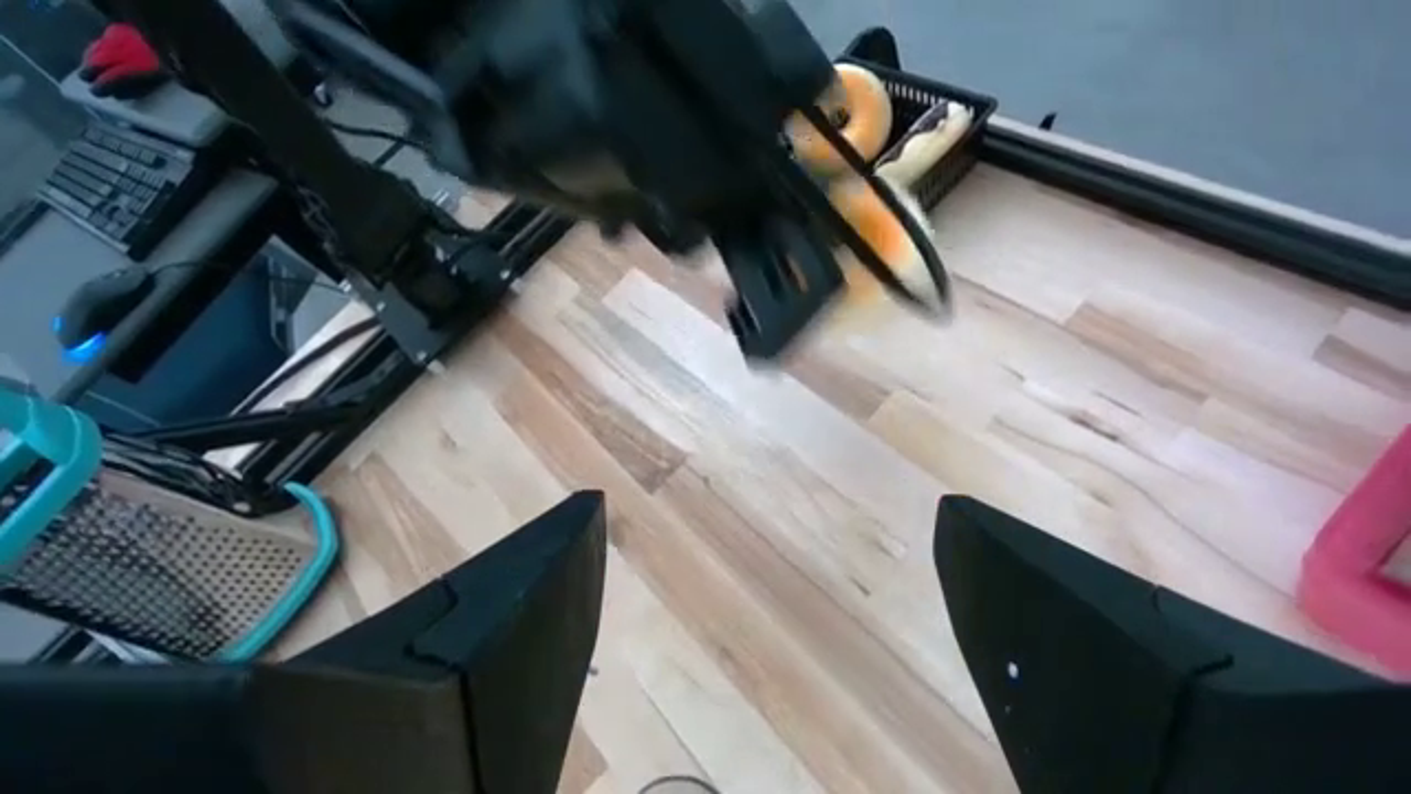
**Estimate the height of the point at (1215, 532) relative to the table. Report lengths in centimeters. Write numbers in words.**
Zero centimetres.

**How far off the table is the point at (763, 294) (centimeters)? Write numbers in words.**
Twenty centimetres.

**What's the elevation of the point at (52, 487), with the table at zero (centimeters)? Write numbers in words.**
Twenty centimetres.

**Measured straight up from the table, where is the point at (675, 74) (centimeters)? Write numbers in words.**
Thirty-one centimetres.

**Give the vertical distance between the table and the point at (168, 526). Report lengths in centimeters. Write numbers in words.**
Twelve centimetres.

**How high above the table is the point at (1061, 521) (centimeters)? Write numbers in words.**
Zero centimetres.

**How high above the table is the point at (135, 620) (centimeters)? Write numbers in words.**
Nine centimetres.

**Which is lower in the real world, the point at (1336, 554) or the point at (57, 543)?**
The point at (1336, 554).

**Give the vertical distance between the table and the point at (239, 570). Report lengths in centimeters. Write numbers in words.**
Six centimetres.

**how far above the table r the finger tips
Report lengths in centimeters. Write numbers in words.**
Thirty-three centimetres.

